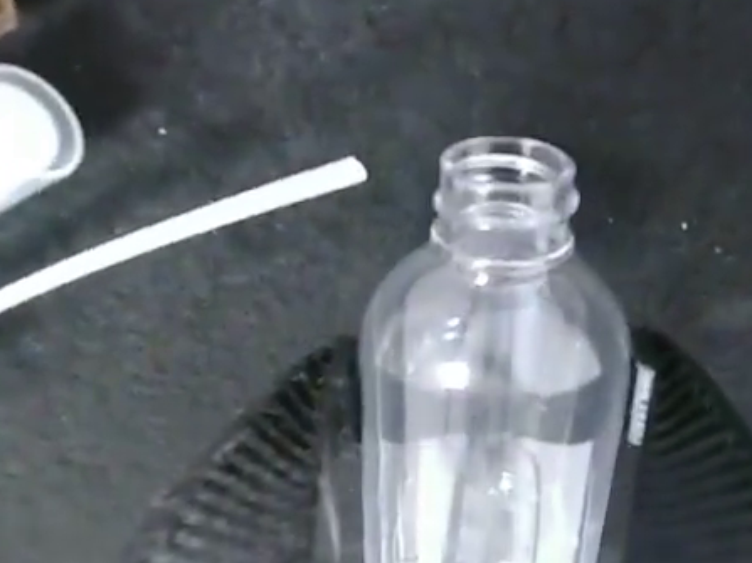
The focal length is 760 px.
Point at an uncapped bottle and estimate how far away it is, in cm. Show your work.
Pixel: (492, 271)
Edges: (360, 405), (628, 405)
Apparent size = 628 - 360 = 268 px
True size: about 4.2 cm
Depth = focal length * true size / apparent size = 760 * 4.2 / 268 = 11.9 cm
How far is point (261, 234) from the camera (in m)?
0.134
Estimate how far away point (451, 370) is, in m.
0.113
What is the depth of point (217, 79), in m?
0.121
